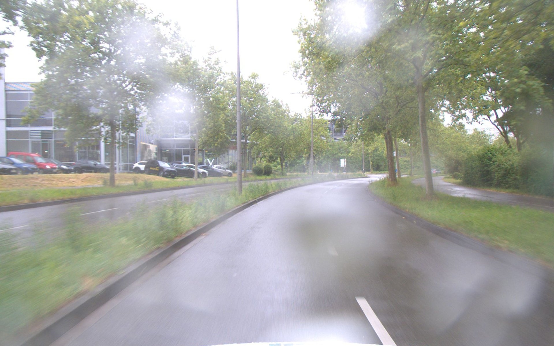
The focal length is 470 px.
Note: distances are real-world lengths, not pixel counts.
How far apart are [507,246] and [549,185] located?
17743 millimetres

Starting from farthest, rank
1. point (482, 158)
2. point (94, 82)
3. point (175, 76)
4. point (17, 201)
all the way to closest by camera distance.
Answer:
1. point (482, 158)
2. point (175, 76)
3. point (94, 82)
4. point (17, 201)

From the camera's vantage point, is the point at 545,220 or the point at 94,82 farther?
the point at 94,82

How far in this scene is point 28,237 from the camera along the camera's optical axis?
19.5 ft

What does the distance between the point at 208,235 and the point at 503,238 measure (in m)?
6.35

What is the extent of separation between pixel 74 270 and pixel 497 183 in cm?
3248

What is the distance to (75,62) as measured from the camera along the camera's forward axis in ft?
85.5

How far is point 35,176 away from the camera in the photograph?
3362 cm

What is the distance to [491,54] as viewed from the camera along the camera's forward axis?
11.9 metres

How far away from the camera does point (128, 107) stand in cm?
3023

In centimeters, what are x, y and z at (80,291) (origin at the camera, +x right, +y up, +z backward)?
(-213, -123, -492)

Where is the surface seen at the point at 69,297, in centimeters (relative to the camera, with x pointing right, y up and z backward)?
(-216, -123, -473)

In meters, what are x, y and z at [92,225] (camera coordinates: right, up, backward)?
(-2.89, -0.80, -7.14)

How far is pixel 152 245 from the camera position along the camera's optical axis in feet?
24.7

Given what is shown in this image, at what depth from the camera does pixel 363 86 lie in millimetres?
34640

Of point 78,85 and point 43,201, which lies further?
point 78,85

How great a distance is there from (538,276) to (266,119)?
4891cm

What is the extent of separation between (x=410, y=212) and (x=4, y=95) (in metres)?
50.5

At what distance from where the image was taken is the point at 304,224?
44.3ft

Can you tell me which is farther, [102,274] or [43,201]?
[43,201]

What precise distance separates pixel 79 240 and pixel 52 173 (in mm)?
35100

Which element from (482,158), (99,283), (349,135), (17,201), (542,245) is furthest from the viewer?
(349,135)

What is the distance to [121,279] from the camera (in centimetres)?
578
